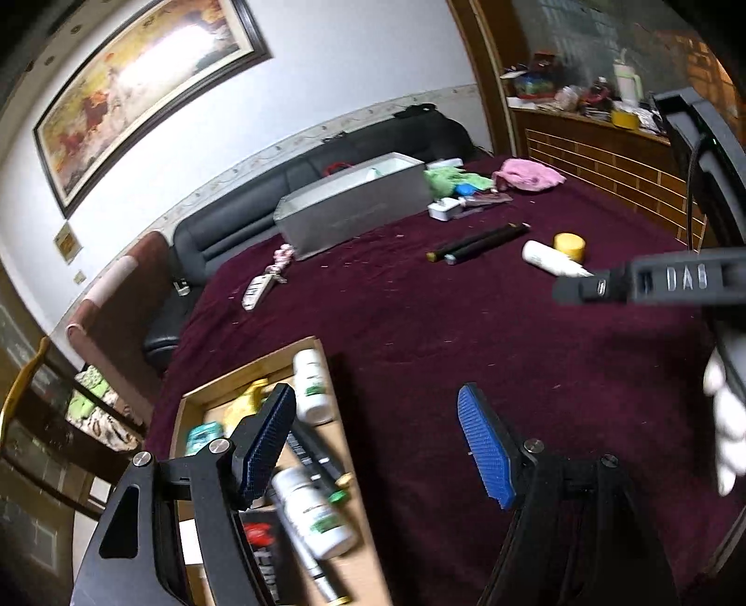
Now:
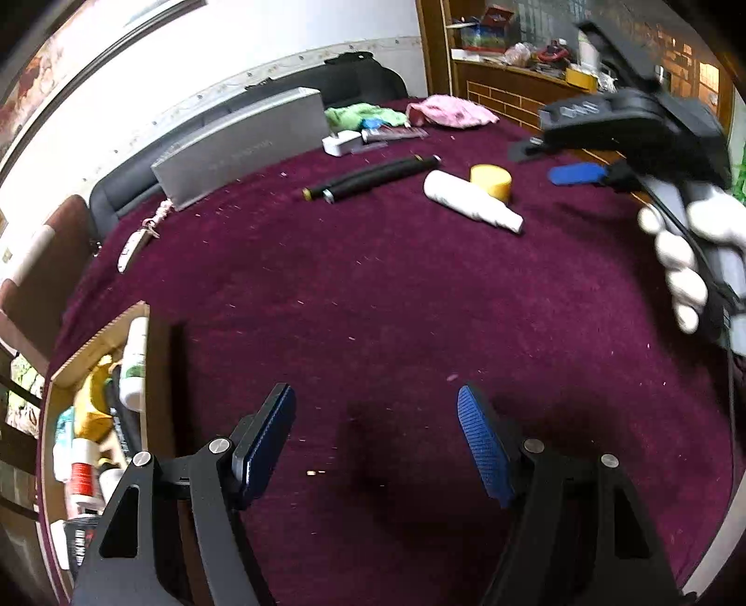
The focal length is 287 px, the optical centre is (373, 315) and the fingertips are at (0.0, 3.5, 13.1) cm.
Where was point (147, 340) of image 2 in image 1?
[324, 367]
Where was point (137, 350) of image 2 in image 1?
[313, 374]
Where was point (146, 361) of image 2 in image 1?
[328, 383]
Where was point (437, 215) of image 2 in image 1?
[535, 276]
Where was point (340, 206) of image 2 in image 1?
[459, 267]
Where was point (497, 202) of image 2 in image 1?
[576, 264]
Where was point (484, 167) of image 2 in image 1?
[565, 235]
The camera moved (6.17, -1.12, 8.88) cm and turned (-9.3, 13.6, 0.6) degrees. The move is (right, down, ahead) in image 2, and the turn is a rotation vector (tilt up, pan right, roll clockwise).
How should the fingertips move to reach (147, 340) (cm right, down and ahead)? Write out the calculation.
Same point in image 1: (324, 367)
Lens distortion: too large to triangulate
Depth ≈ 16.7 cm
Right of the camera ≈ -17.2 cm
Down from the camera ≈ 2.0 cm
From the fingertips = (right, down, depth) - fingertips = (-17.2, 2.0, 16.7) - (0.0, 3.5, 13.1) = (-17.2, -1.5, 3.6) cm
Between the fingers? no
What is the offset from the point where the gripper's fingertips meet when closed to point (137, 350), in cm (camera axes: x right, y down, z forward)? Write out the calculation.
Same point in image 1: (313, 374)
Lens distortion: too large to triangulate
Depth ≈ 16.3 cm
Right of the camera ≈ -18.1 cm
Down from the camera ≈ 2.7 cm
From the fingertips = (right, down, depth) - fingertips = (-18.1, 2.7, 16.3) - (0.0, 3.5, 13.1) = (-18.1, -0.8, 3.2) cm
Between the fingers? no
